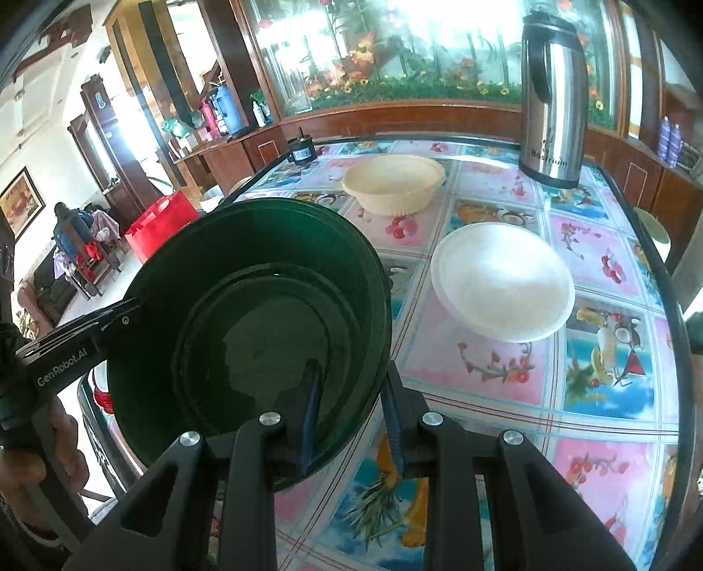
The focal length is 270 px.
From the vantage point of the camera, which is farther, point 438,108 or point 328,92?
point 328,92

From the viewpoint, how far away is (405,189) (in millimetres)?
389

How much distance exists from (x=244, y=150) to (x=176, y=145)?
75.6cm

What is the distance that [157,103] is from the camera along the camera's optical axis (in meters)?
1.235

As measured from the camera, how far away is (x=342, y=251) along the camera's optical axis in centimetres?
14.7

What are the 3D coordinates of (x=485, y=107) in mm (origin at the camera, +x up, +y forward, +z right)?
(797, 821, 575)

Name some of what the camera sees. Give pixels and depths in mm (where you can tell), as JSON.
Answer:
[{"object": "cream bowl", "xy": [393, 185], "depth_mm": 393}, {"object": "steel flask", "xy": [553, 96]}, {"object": "white bowl", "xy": [501, 281], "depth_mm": 234}]

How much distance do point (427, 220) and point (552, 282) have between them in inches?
7.22

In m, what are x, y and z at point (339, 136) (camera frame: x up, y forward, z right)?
(0.837, 1.234, -0.048)

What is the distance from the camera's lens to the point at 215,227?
0.560 ft

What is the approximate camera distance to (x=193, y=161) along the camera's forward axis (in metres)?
1.725

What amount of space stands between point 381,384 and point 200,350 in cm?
14.8

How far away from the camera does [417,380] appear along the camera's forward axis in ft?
0.674

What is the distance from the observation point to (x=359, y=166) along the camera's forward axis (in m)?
0.376

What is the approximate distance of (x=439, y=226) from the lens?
319mm

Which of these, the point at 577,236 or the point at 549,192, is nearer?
the point at 577,236

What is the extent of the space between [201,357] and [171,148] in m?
2.178

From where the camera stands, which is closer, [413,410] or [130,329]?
[413,410]
